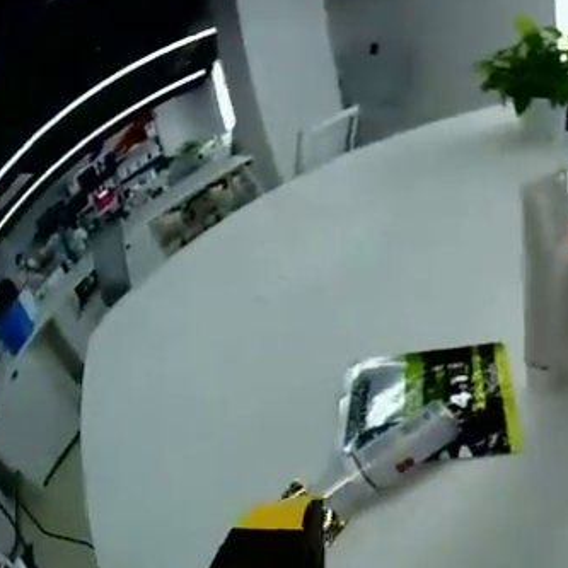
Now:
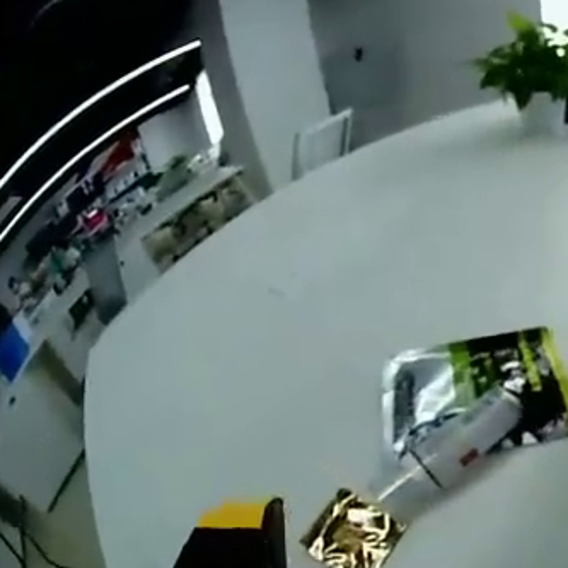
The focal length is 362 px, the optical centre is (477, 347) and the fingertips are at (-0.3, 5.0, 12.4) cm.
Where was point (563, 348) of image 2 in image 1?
[514, 366]
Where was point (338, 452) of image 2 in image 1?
[295, 451]
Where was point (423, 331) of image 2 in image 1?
[390, 339]
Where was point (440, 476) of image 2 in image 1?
[377, 481]
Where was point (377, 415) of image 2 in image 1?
[334, 417]
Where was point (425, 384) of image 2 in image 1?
[380, 391]
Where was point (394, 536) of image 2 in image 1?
[335, 531]
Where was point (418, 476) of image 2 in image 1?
[357, 479]
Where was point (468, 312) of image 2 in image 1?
[435, 323]
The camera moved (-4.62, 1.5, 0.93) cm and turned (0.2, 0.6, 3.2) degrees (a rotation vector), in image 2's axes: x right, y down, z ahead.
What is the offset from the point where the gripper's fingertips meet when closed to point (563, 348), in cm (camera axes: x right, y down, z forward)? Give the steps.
Same point in image 1: (514, 366)
Lens distortion: small
Without the rotation = (514, 366) rotated by (-0.2, -0.6, -3.2) degrees = (511, 365)
Disparity in x = 511 − 563 = -52 px
Pixels from centre = 511 − 477 = 34 px
Depth = (focal length × move right − pixels from centre × move ahead) / disparity = (362 × (-4.62) − 34 × 0.93) / (-52) = (-1672.44 − 31.62) / (-52) = -1704.06 / (-52) = 32.8 cm
Right of the camera = (x − centre x) × depth / focal length = (563 − 477) × 32.8 / 362 = 7.8 cm
Down from the camera = (y − centre y) × depth / focal length = (348 − 347) × 32.8 / 362 = 0.1 cm
From the fingertips = (right, down, depth) − fingertips = (7.8, 0.1, 32.8) − (-0.3, 5.0, 12.4) = (8.1, -4.9, 20.4) cm
Would closing now pinch that exact spot? no
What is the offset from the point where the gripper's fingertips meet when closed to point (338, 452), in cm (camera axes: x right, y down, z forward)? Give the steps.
Same point in image 1: (295, 451)
Lens distortion: too large to triangulate
Depth by eye ≈ 27.9 cm
Right of the camera ≈ -11.7 cm
Down from the camera ≈ 8.9 cm
From the fingertips = (right, down, depth) − fingertips = (-11.7, 8.9, 27.9) − (-0.3, 5.0, 12.4) = (-11.4, 3.9, 15.5) cm
Would closing now pinch that exact spot? no
